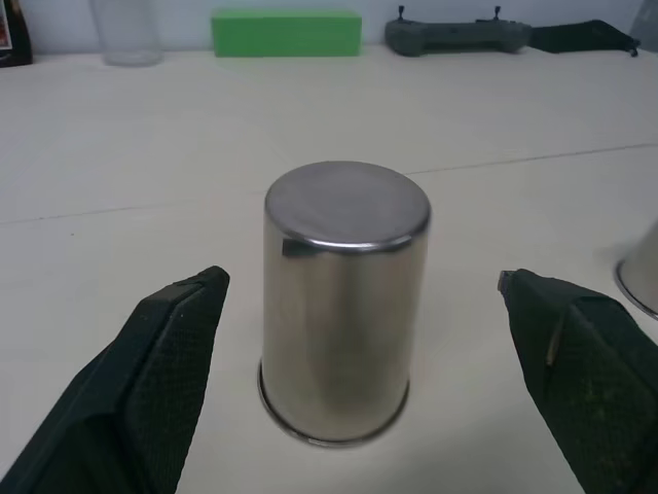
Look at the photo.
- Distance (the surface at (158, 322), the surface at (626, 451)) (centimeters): 7.6
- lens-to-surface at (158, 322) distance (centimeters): 6.8
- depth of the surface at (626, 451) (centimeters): 6.0
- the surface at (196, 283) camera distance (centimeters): 8.7
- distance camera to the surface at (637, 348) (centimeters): 6.2
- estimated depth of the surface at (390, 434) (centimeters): 15.7
